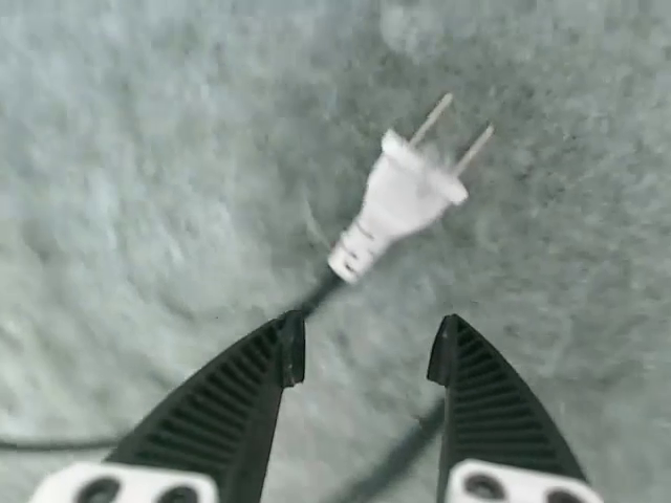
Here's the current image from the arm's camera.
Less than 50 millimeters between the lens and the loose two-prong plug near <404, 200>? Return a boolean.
false
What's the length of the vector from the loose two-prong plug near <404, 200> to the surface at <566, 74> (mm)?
48 millimeters
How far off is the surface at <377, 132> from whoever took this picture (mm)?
124 millimeters
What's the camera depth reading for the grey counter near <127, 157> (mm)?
136 millimeters
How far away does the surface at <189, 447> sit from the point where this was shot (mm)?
84 millimeters
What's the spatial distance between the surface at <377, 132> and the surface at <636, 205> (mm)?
67 millimeters
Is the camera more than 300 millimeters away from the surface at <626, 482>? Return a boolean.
false
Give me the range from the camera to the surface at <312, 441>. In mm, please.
148 millimeters
